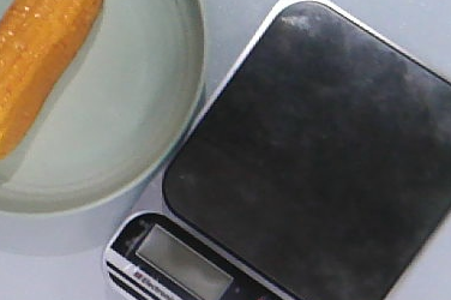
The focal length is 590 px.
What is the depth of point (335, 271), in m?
0.311
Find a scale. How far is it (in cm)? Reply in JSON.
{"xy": [331, 151], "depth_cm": 31.3}
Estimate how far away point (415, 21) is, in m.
0.350
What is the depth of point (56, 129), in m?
0.357
